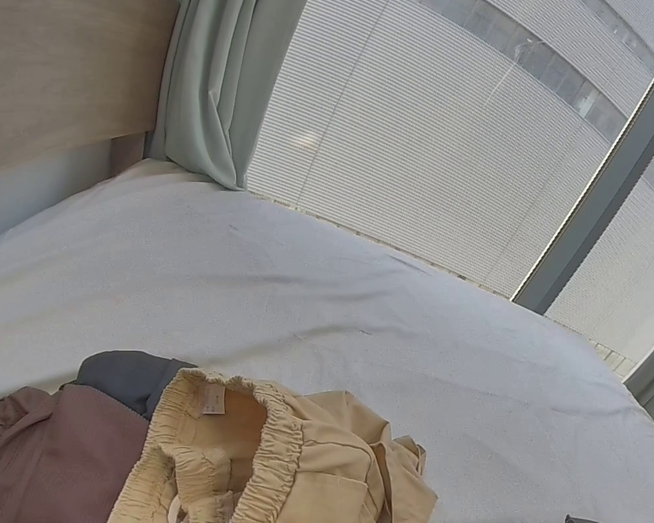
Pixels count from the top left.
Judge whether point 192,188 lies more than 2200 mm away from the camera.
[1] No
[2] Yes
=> [1]
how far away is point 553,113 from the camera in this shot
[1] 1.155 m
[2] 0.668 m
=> [1]
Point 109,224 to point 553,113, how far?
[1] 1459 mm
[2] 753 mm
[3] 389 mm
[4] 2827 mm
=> [1]
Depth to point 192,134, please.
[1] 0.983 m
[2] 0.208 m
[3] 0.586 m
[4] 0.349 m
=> [1]
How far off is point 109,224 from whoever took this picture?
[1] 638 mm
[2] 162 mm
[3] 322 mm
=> [1]
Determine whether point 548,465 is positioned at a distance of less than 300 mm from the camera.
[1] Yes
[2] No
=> [2]
